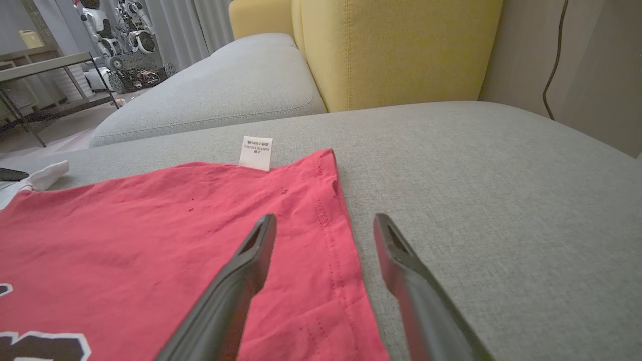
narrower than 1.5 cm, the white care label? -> No.
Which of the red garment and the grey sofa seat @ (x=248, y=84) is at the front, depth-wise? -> The red garment.
